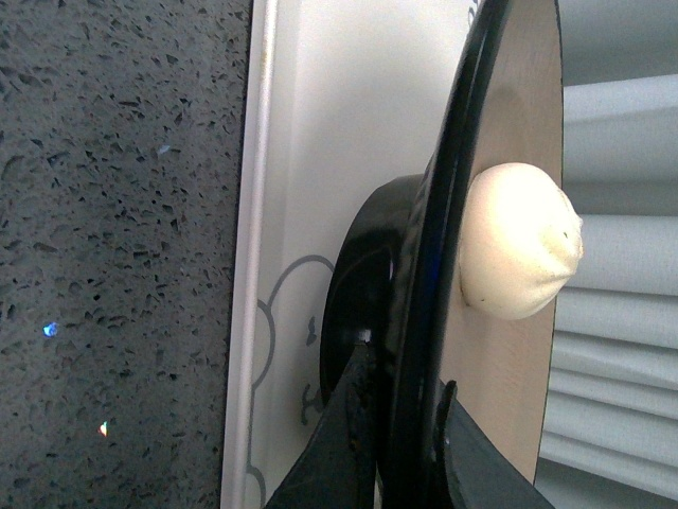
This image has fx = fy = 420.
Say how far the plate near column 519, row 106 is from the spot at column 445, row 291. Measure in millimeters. 125 mm
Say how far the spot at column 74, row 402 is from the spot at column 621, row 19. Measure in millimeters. 435 mm
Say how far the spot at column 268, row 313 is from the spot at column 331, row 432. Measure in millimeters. 66 mm
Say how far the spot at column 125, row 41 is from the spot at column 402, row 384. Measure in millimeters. 97 mm
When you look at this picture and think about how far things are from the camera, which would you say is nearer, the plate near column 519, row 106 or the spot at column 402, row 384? the spot at column 402, row 384
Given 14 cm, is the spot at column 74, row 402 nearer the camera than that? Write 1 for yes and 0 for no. 1
